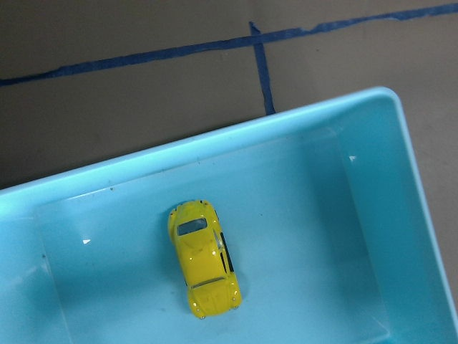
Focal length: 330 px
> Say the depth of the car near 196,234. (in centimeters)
28.7
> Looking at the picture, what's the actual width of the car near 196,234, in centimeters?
4.3
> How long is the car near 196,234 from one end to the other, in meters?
0.104
